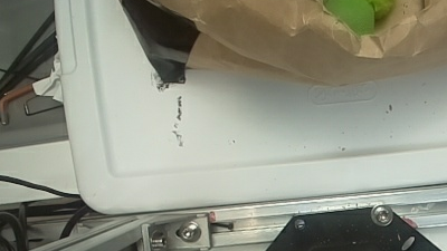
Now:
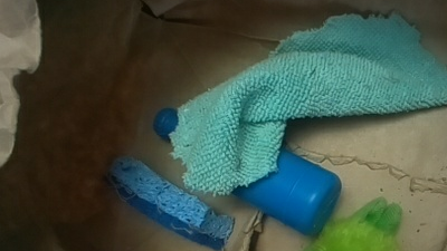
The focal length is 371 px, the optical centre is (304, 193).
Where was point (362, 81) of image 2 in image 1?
out of view
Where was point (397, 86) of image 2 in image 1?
out of view
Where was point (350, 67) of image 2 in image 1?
out of view
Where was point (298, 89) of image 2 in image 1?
out of view
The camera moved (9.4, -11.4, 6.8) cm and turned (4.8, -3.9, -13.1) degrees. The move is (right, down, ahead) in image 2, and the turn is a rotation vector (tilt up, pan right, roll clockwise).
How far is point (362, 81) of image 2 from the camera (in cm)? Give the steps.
Match in image 1: out of view, so can't triangulate
Estimated depth ≈ 19.3 cm
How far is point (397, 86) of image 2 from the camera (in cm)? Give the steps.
Match in image 1: out of view, so can't triangulate
Estimated depth ≈ 19.9 cm
